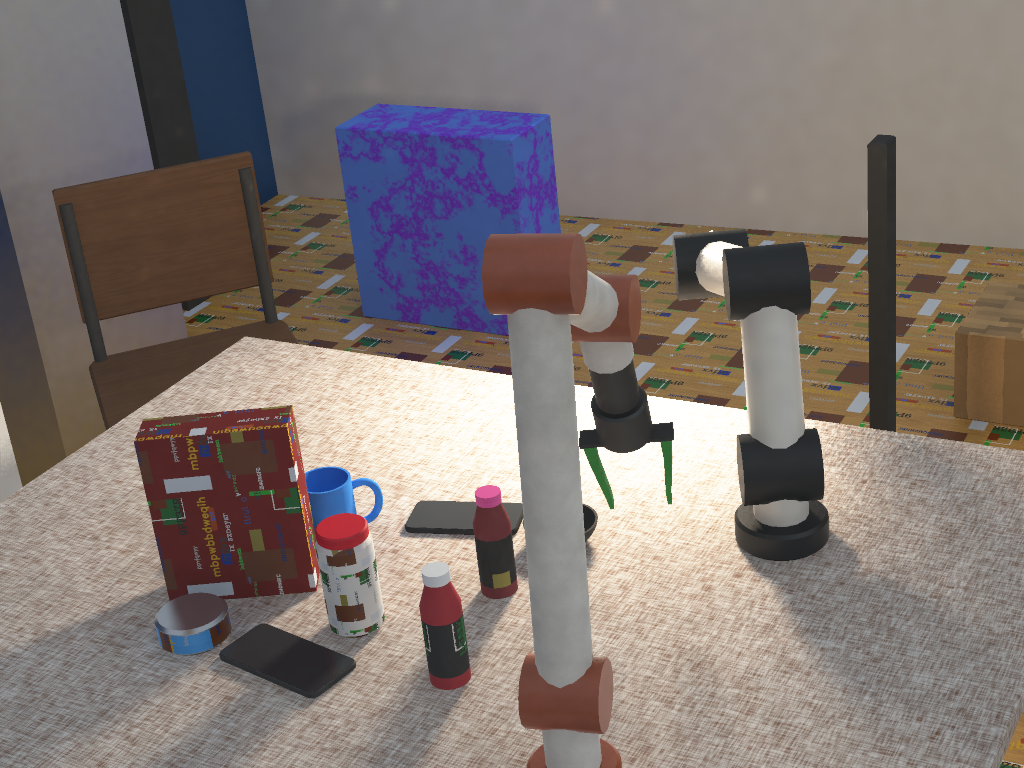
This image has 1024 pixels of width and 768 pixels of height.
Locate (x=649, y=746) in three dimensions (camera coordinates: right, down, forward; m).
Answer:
(0.138, 0.365, 1.685)

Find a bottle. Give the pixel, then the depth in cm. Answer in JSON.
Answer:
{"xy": [443, 629], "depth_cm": 177.1}

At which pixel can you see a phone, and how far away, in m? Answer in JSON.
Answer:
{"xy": [454, 517], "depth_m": 2.117}

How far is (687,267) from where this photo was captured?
2099mm

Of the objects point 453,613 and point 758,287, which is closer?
point 453,613

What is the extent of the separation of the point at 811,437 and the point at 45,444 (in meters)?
2.507

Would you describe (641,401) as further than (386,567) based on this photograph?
No

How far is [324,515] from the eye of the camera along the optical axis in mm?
2045

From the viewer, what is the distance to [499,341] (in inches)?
182.34

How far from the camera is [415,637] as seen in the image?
1.900 metres

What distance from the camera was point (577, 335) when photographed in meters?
1.709

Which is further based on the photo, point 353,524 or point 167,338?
point 167,338

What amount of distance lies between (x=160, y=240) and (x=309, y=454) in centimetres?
139.7

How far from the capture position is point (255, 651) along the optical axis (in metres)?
1.893

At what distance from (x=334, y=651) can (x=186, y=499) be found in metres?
0.255

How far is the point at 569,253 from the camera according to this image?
1403 millimetres

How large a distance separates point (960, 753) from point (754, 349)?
0.524 m

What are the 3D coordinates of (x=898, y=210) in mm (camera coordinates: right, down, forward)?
(1144, -514, 4959)

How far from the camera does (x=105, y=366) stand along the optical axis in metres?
3.605
